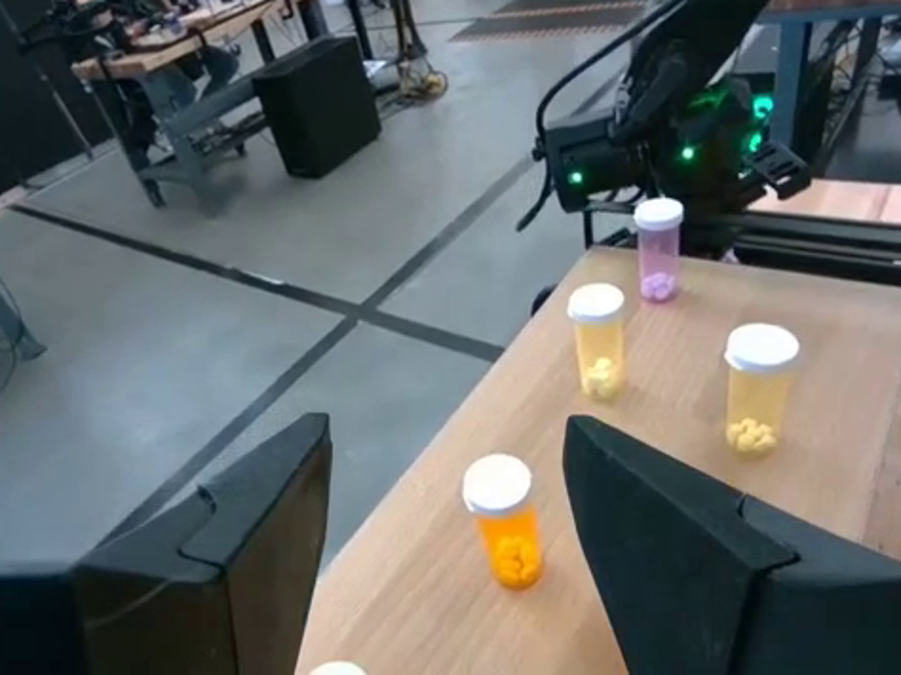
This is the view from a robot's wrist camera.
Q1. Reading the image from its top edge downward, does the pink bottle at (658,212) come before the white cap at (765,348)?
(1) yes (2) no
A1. 1

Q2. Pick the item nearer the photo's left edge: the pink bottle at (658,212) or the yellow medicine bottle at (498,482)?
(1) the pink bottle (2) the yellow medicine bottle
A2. 2

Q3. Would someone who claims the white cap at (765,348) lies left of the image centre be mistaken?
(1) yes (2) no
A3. 1

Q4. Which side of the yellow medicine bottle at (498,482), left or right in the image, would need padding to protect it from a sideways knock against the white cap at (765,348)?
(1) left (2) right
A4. 2

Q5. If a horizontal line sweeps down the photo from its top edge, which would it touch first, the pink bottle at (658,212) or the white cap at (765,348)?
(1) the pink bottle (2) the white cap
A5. 1

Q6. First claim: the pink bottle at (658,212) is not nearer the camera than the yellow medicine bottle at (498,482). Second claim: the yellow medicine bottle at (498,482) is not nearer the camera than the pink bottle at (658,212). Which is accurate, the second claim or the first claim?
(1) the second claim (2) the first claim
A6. 2

